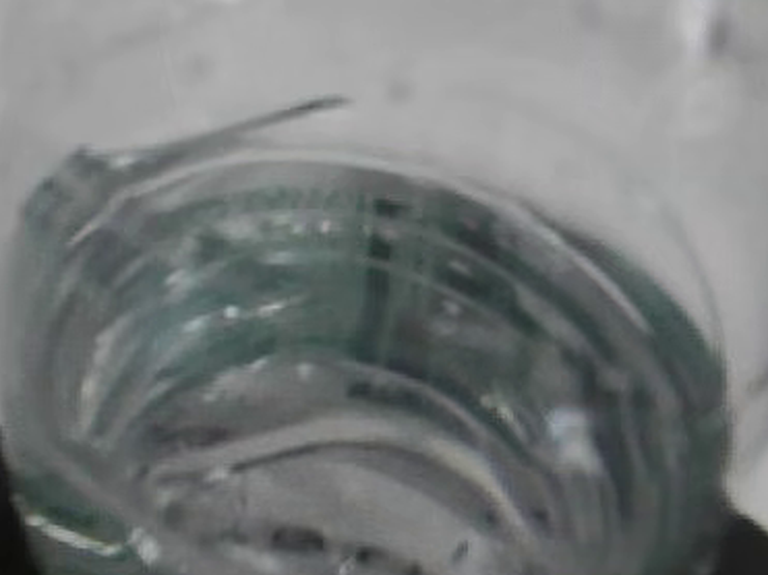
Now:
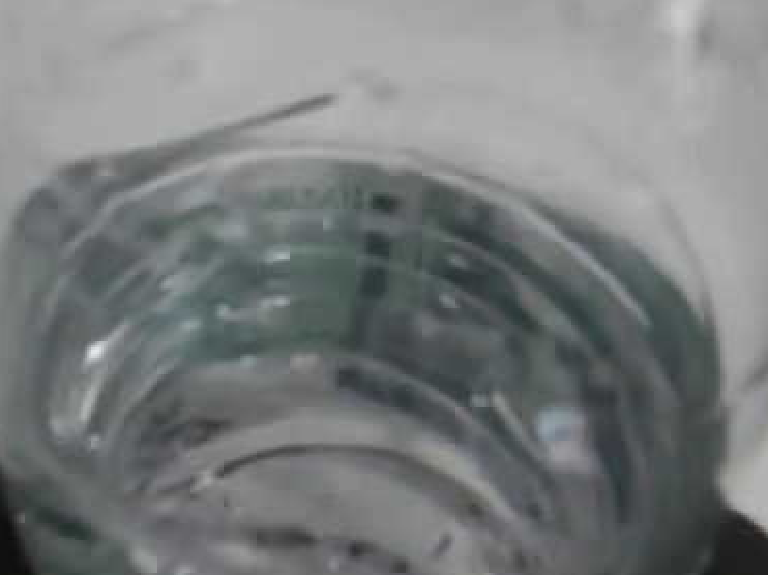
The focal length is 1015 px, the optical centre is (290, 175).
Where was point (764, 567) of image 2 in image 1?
on the gripper
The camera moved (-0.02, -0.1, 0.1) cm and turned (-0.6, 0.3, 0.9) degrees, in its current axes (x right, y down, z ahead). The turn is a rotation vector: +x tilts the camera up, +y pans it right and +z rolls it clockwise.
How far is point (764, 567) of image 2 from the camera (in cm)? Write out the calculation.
Match in image 1: it moves with the camera, so can't triangulate
Estimated depth: about 8.3 cm
